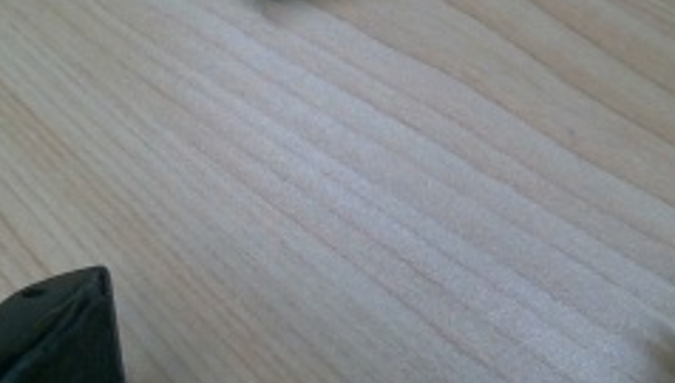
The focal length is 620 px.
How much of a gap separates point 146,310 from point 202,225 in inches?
0.70

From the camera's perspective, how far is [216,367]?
97 mm

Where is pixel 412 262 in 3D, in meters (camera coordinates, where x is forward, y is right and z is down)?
(0.105, 0.013, 0.012)

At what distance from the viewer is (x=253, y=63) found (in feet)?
0.427

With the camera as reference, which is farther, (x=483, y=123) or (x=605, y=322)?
(x=483, y=123)

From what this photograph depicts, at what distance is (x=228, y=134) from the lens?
0.396ft

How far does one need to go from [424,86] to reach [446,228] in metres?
0.033

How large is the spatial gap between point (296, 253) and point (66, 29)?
7.4cm

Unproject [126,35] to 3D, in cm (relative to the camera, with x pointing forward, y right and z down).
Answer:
(13.6, -4.5, -3.3)

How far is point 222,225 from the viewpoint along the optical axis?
4.35 inches

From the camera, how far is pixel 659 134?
0.118 meters

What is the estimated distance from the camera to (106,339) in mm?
78

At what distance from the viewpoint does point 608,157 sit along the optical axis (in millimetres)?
115

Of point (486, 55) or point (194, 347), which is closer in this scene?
point (194, 347)

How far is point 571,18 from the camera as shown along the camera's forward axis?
0.442 ft

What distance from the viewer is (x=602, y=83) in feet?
0.409

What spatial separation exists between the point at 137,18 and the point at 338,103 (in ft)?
0.164

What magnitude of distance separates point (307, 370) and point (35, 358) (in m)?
0.044

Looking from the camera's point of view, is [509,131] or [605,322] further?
[509,131]

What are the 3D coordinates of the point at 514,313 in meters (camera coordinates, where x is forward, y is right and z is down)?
(0.100, 0.029, 0.020)

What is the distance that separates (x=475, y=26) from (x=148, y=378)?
9.6 cm
